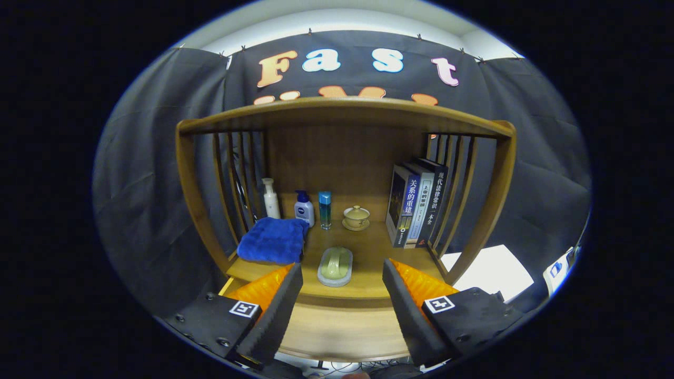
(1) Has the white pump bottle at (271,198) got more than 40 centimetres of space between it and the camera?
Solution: yes
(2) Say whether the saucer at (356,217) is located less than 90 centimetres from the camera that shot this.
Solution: yes
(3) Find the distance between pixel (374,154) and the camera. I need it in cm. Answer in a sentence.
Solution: The range from the camera to pixel (374,154) is 55.7 centimetres.
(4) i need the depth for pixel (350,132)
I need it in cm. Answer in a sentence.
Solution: Pixel (350,132) is at a depth of 53.5 centimetres.
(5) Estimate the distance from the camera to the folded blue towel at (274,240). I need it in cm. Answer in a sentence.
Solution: The depth of the folded blue towel at (274,240) is 42.3 centimetres.
